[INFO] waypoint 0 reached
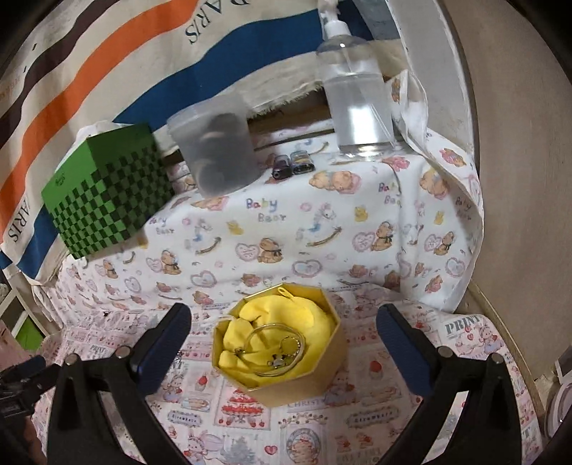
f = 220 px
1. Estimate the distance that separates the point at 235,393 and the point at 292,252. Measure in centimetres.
16
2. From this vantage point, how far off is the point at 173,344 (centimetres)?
8
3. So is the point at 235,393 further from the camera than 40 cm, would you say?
No.
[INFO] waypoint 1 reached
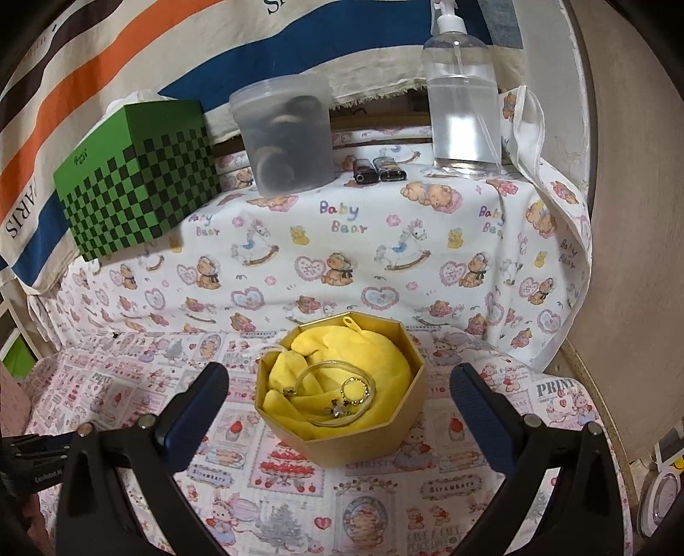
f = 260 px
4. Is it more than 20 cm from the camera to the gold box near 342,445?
No.
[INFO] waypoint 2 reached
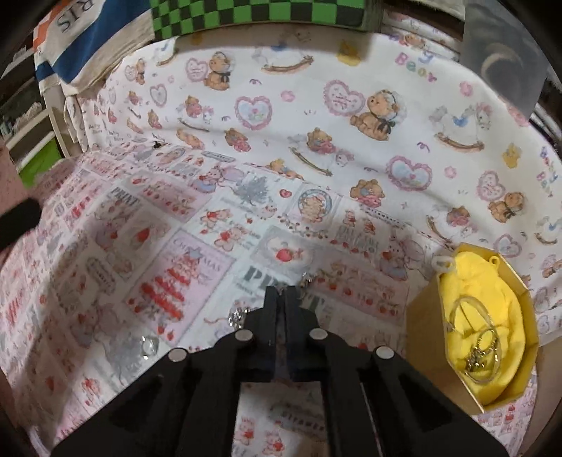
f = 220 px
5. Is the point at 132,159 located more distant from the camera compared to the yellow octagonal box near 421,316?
Yes.
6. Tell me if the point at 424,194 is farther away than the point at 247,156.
No.
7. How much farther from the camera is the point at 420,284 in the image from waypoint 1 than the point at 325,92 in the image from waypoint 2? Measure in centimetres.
11
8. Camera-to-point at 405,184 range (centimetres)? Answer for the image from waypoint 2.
14
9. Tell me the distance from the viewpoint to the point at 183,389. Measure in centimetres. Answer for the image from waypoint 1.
22
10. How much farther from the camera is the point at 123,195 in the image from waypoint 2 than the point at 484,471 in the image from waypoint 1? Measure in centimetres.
4
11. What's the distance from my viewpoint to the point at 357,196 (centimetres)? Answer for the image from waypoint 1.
20
